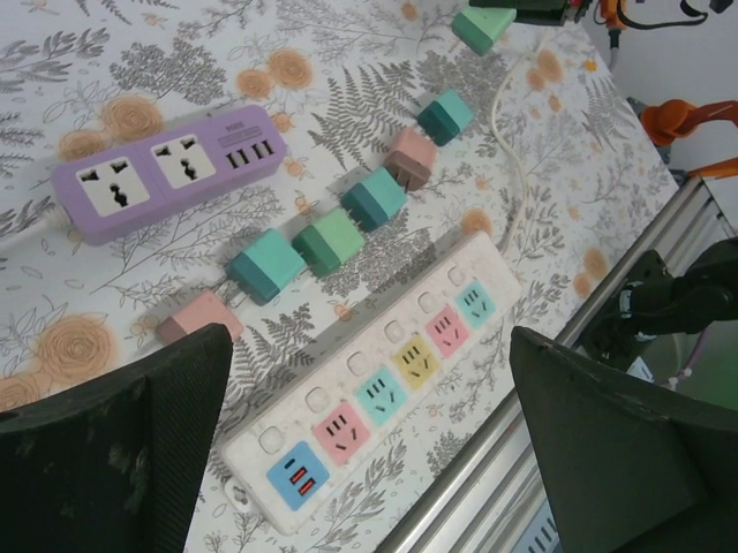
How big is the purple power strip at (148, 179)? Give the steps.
True span ≈ 15.8 cm
Endpoints: (67, 210), (277, 131)
Span in pixels = √((277 − 67)² + (210 − 131)²) = 224 px
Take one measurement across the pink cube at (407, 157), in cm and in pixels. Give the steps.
True span ≈ 4.4 cm
Endpoints: (391, 147), (431, 172)
Span in pixels = √((431 − 391)² + (172 − 147)²) = 47 px
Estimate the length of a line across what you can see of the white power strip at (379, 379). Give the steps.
True span ≈ 7.5 cm
Endpoints: (348, 341), (407, 413)
Span in pixels = √((407 − 348)² + (413 − 341)²) = 93 px
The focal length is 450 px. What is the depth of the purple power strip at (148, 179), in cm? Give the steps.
Distance = focal length × true span ÷ span in pixels = 450 × 15.8 ÷ 224 = 31.7 cm
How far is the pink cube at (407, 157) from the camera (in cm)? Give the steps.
Distance = focal length × true span ÷ span in pixels = 450 × 4.4 ÷ 47 = 42.1 cm
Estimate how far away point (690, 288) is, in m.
0.452
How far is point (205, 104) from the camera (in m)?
0.368
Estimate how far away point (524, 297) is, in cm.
47.9
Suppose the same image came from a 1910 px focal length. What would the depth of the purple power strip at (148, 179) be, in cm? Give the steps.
Distance = focal length × true span ÷ span in pixels = 1910 × 15.8 ÷ 224 = 134.7 cm
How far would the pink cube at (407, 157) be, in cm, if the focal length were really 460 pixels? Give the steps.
Distance = focal length × true span ÷ span in pixels = 460 × 4.4 ÷ 47 = 43.1 cm
